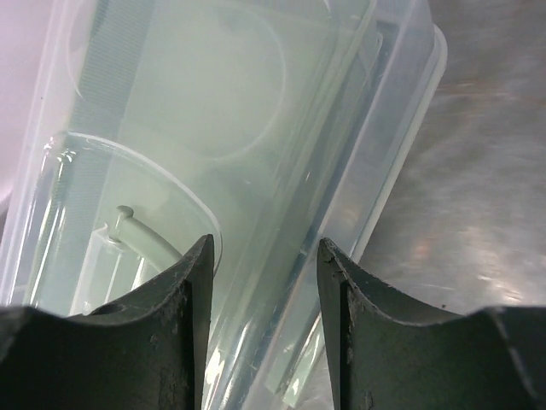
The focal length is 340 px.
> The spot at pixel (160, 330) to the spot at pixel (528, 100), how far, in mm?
around 329 mm
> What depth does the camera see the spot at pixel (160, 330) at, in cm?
around 7.0 cm
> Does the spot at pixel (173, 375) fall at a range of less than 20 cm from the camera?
yes
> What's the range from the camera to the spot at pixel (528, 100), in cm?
around 27.2 cm
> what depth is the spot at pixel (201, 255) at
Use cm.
around 12.2 cm
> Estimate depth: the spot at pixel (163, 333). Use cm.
around 7.1 cm
